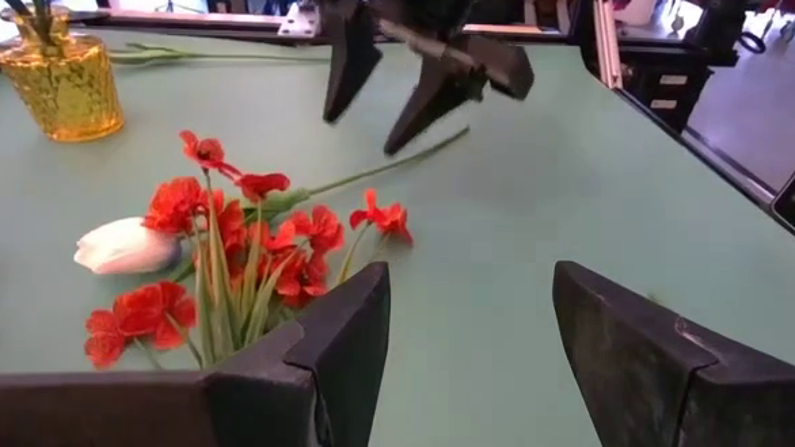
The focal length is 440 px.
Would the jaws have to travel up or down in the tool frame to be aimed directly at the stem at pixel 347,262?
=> down
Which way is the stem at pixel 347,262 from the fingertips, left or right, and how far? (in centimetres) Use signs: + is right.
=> -6
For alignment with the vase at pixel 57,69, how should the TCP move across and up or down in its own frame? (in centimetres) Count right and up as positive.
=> (-31, 4)
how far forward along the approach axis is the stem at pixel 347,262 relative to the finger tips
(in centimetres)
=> 14
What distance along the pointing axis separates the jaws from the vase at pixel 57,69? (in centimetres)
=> 26
